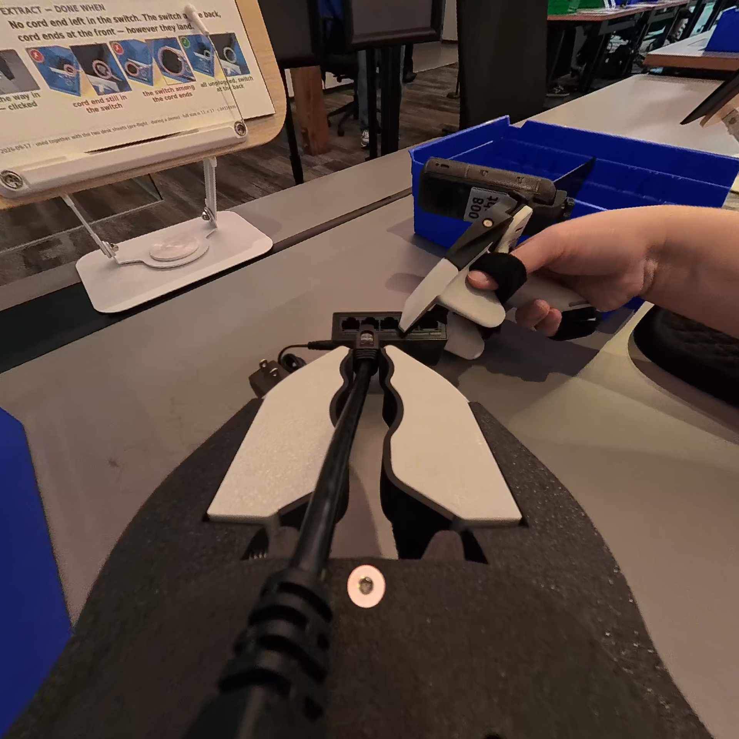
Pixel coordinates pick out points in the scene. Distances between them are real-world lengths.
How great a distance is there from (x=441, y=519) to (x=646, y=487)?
0.786 ft

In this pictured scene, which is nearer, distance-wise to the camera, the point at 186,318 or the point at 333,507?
the point at 333,507

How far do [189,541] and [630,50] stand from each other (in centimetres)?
626.3

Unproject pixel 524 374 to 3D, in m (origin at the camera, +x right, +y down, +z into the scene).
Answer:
(0.141, 0.005, 0.283)

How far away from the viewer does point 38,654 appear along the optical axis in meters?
0.146

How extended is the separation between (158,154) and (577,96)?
208.50 inches

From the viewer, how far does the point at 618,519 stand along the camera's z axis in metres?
0.204

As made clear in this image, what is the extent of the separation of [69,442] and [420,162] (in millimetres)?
465

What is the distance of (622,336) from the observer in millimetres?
308

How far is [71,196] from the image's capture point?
7.961 ft

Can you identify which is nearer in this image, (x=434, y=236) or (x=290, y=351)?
(x=290, y=351)

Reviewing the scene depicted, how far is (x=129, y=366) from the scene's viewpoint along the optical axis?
30.0 centimetres

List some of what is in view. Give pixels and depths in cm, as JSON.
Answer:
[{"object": "white stand", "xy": [168, 256], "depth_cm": 40.4}, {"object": "blue bin", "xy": [599, 160], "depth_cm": 40.1}, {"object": "grey table", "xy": [160, 400], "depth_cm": 27.4}]

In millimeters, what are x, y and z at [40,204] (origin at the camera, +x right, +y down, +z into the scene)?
(-2479, -1240, 2337)

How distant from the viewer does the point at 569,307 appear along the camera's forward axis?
0.234m

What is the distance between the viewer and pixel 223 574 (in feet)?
0.166

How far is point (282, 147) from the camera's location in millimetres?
2955

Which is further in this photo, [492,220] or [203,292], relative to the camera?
[203,292]
